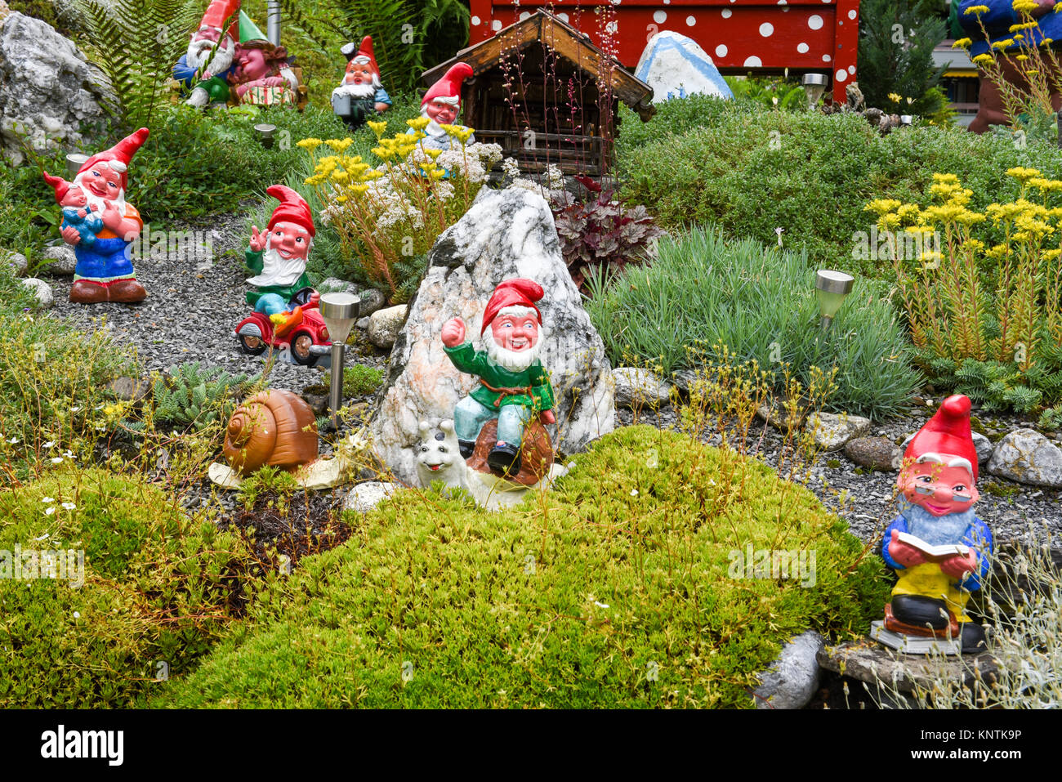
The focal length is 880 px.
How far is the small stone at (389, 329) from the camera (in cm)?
563.7
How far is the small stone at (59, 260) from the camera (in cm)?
669.1
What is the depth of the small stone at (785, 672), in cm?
291.0
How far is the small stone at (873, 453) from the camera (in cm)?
446.9
